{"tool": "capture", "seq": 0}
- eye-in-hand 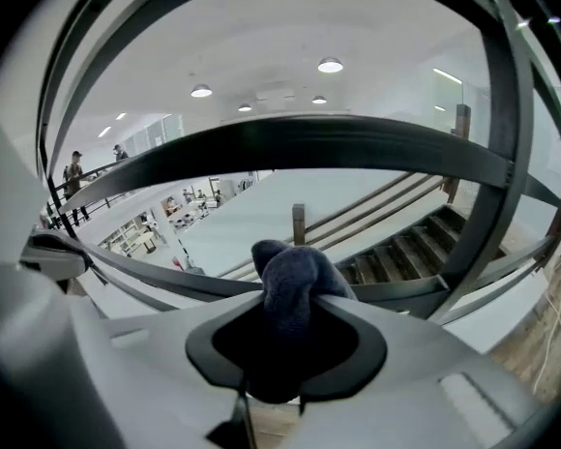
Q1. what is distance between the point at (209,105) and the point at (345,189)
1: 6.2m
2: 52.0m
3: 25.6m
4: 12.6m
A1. 1: 6.2m

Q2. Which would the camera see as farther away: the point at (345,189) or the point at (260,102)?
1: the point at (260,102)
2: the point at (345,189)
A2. 1: the point at (260,102)

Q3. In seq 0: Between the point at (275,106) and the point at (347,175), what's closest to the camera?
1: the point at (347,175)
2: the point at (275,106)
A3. 1: the point at (347,175)

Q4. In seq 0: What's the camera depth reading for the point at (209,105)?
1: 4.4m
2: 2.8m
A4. 1: 4.4m

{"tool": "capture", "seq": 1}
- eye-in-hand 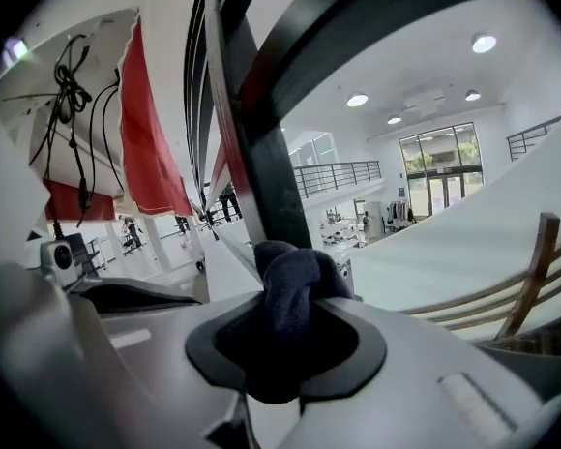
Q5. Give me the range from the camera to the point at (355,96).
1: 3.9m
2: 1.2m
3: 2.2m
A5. 3: 2.2m

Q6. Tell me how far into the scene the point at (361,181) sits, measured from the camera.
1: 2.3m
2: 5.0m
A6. 2: 5.0m

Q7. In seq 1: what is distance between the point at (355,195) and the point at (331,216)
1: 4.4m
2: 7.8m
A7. 1: 4.4m

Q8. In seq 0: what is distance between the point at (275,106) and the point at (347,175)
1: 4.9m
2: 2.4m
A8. 1: 4.9m

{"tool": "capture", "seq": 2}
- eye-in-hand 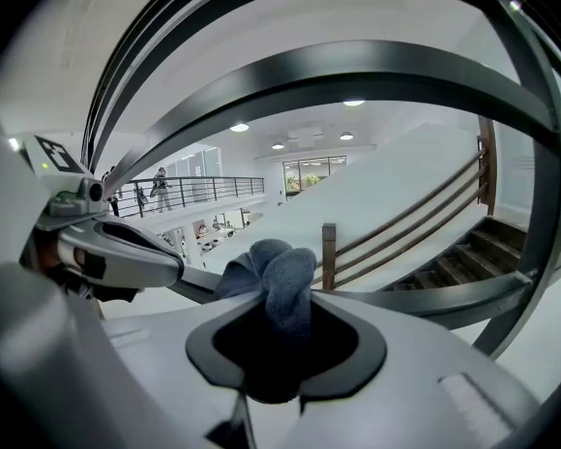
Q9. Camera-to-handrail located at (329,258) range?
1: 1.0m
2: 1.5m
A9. 2: 1.5m

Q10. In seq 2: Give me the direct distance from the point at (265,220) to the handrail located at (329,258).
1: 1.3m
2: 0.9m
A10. 2: 0.9m

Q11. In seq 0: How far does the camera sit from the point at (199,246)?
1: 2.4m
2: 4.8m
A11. 1: 2.4m

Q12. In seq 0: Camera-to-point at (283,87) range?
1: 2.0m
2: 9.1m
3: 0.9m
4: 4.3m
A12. 4: 4.3m

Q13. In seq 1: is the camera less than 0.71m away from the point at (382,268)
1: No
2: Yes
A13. 1: No

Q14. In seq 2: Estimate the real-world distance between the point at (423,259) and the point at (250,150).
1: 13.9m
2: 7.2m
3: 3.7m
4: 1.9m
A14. 2: 7.2m

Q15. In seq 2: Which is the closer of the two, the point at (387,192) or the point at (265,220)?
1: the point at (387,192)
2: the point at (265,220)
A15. 1: the point at (387,192)

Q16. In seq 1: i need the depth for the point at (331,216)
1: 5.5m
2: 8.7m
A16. 2: 8.7m

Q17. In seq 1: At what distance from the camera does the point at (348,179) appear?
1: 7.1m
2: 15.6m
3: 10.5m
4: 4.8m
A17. 4: 4.8m

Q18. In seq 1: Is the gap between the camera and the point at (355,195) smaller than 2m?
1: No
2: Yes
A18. 1: No

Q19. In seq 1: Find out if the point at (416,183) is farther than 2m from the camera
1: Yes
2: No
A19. 1: Yes

